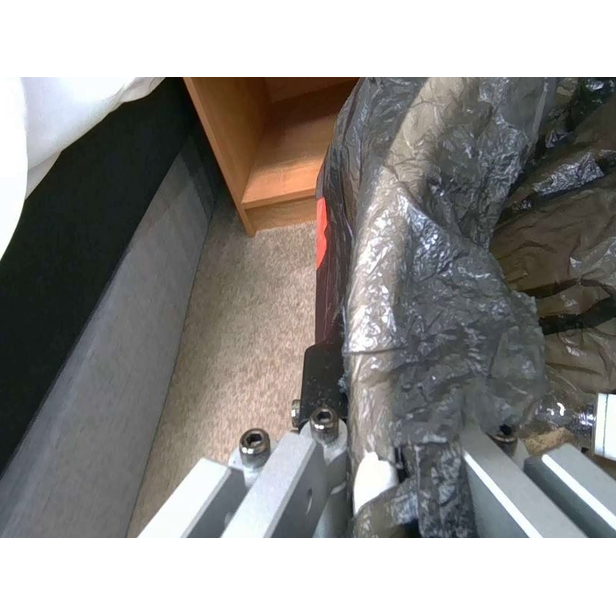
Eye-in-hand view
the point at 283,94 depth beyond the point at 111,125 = 38.1 centimeters
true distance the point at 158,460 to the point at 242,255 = 33.2 centimeters
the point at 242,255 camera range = 76.2 centimeters
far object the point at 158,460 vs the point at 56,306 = the point at 158,460
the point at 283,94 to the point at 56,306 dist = 63.8 centimeters
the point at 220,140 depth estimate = 67.6 centimeters
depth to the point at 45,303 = 42.7 centimeters
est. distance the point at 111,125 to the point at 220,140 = 20.5 centimeters
